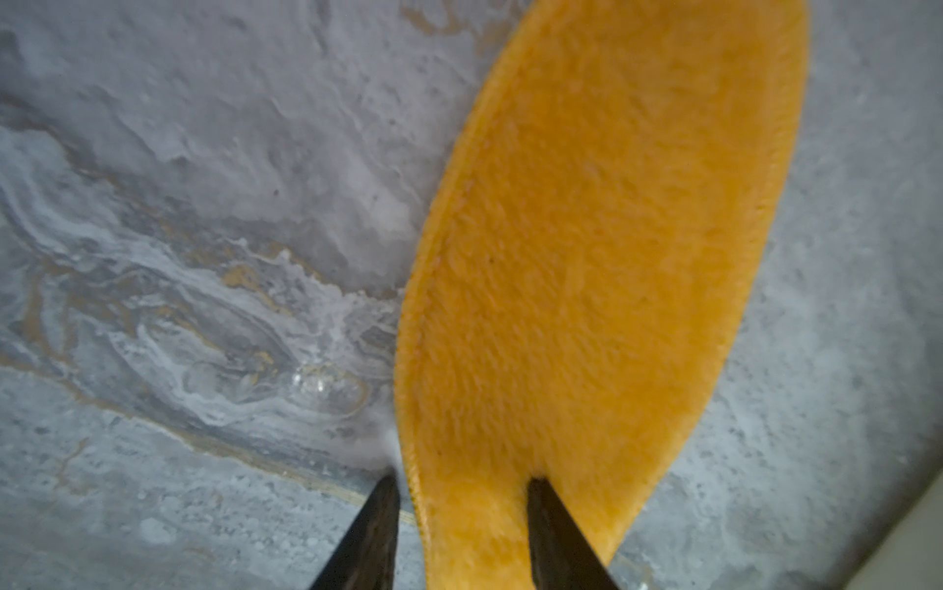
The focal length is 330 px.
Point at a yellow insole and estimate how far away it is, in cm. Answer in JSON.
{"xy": [600, 216], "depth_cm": 7.2}
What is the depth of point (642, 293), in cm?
7.8
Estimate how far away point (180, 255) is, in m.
0.071
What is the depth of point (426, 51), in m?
0.060
